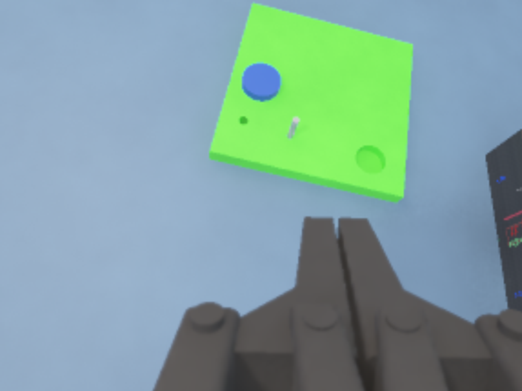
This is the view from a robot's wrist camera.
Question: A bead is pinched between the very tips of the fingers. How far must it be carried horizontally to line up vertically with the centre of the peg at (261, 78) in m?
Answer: 0.14

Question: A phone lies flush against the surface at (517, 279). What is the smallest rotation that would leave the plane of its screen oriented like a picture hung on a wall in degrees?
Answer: 0

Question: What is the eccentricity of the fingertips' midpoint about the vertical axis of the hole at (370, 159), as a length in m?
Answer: 0.12

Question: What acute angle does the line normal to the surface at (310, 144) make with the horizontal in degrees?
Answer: 90

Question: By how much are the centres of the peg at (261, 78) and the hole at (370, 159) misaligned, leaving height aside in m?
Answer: 0.09

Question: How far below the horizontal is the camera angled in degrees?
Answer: 69

